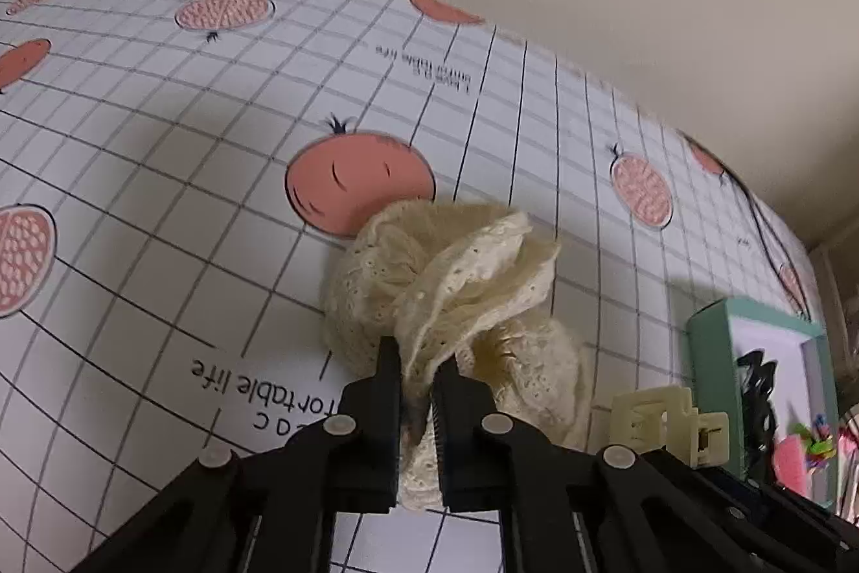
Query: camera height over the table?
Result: Approx. 0.144 m.
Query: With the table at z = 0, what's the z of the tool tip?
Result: Approx. 0.017 m.
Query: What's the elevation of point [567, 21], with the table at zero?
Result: Approx. 0.024 m.
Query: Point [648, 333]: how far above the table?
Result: Approx. 0.000 m.
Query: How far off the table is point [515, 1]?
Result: Approx. 0.019 m.
